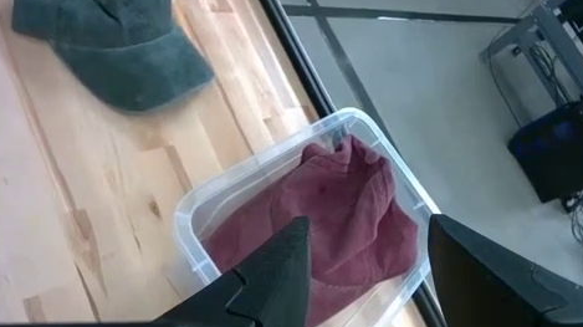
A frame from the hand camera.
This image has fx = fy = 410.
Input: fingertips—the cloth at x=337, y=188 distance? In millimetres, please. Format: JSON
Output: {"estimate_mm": 302}
